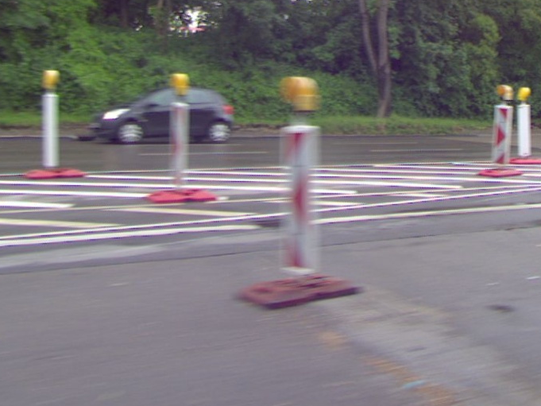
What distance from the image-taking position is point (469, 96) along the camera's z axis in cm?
3144

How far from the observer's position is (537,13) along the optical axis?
1233 inches

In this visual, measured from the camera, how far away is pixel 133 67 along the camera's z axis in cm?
2564

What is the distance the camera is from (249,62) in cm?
2701

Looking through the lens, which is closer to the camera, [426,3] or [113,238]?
[113,238]

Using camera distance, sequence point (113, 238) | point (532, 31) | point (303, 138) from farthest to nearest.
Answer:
point (532, 31), point (113, 238), point (303, 138)

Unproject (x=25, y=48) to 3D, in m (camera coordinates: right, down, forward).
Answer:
(-7.57, -4.60, 24.47)

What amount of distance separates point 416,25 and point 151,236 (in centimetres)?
2359

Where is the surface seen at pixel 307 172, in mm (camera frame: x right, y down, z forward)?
(287, -222, 5961)

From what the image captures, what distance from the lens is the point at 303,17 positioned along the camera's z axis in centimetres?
2860

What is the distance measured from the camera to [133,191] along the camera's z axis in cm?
1058

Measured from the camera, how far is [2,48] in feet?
78.1

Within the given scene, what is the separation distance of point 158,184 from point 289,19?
1995 centimetres

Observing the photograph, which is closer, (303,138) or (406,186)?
(303,138)

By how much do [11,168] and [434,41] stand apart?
2017 cm

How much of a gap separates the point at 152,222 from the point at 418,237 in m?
2.95

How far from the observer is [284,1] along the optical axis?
27.5m

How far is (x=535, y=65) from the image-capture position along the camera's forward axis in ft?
109

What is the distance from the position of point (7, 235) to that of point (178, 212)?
2829mm

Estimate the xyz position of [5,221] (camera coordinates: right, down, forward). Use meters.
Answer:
(-2.76, 0.16, 8.51)

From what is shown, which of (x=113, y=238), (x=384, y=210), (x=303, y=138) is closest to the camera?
(x=303, y=138)

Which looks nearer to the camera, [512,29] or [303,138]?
[303,138]

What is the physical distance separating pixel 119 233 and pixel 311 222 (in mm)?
2814
